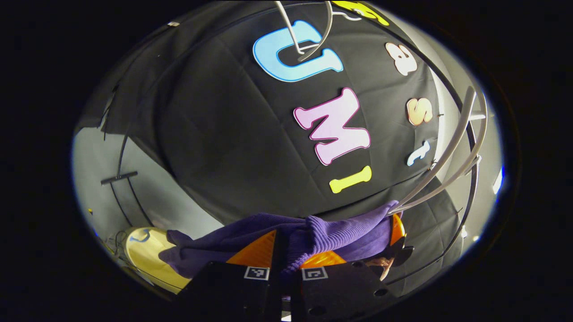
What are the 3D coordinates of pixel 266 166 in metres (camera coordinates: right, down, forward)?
(-0.093, 0.010, 0.673)

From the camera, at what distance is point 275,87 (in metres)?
0.461

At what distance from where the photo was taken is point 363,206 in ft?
3.011

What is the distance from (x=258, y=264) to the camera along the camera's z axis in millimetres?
77

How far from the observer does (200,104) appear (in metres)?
0.488

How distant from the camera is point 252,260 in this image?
80 millimetres

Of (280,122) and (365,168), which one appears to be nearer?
(280,122)

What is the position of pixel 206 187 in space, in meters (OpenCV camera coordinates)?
(-0.522, 0.173, 0.821)

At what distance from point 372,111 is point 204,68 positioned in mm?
754

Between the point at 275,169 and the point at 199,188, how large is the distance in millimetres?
574

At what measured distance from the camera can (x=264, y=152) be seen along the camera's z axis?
63.1 cm

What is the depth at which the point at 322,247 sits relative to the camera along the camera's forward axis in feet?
0.310

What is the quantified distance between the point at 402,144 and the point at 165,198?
5.199ft

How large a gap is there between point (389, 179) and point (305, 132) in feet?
2.511

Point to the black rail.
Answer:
(473,189)

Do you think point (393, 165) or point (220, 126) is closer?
point (220, 126)

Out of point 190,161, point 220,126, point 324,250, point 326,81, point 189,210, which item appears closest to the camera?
point 324,250

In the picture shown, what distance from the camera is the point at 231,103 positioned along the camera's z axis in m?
0.495
